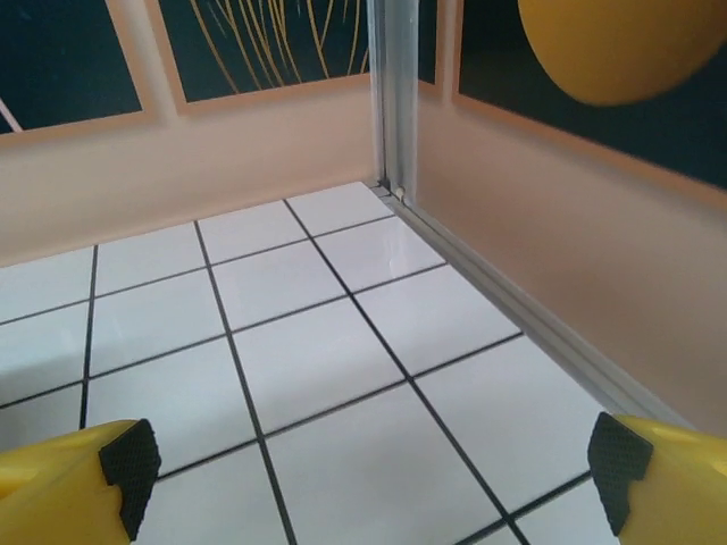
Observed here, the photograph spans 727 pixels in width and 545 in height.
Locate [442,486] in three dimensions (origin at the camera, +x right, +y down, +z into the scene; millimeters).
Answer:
(42, 110, 235)

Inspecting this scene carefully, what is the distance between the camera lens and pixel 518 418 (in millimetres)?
266

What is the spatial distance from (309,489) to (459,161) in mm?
359

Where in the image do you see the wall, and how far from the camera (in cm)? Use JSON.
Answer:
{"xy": [545, 227], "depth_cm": 38.1}

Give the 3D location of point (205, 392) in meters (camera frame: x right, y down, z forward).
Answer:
(-0.104, 0.076, 0.295)

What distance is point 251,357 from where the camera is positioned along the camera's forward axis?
320 millimetres

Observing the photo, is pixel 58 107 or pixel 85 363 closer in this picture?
pixel 85 363

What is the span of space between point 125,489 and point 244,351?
24.5cm

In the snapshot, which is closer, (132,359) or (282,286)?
(132,359)

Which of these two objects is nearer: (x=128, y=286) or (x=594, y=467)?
(x=594, y=467)

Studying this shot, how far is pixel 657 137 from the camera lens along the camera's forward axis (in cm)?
27.8

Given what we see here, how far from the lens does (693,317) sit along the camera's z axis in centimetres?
28.1

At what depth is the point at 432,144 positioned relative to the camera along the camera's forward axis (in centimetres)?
51.7

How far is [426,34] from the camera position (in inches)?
18.39

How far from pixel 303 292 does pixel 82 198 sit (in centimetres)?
27.2

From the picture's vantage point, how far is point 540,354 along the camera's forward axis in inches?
12.02

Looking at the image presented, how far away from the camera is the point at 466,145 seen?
45.8 cm

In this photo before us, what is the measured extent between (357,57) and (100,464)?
517mm
